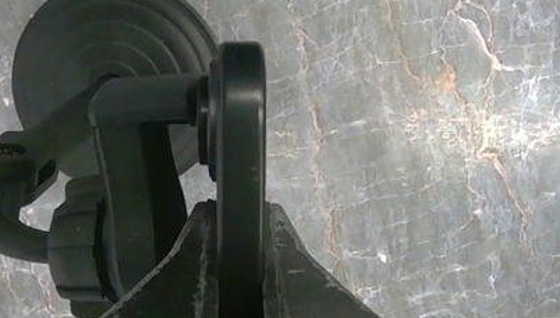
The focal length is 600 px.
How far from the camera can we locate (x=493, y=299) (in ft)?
1.176

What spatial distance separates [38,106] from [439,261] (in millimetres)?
237

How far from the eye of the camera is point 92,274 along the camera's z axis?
13.5 centimetres

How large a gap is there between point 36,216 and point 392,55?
218mm

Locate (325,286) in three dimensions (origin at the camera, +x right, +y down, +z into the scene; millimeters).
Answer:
(7, 19, 92)

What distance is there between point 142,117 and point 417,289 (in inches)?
10.62

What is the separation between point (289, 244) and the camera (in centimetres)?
11.1

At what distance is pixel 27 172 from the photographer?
178 mm

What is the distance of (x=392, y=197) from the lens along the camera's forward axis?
339 millimetres

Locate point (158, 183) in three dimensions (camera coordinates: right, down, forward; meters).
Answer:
(-0.027, 0.005, 0.132)

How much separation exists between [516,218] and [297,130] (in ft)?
0.437

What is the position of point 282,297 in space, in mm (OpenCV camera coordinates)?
(0, 20, 87)

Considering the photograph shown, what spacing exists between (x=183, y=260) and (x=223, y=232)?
12 mm

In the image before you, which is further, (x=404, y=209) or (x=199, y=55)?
(x=404, y=209)

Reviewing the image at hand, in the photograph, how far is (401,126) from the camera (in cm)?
32.7

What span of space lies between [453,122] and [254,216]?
25.3 centimetres

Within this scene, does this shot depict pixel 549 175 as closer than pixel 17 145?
No

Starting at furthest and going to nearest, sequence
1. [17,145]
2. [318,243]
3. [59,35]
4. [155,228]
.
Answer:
[318,243]
[59,35]
[17,145]
[155,228]

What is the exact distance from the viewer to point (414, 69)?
0.318m

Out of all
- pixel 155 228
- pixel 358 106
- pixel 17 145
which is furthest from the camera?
pixel 358 106

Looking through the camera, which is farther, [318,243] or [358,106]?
[318,243]

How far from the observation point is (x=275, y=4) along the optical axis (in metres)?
0.308

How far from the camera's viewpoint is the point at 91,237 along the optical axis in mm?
134
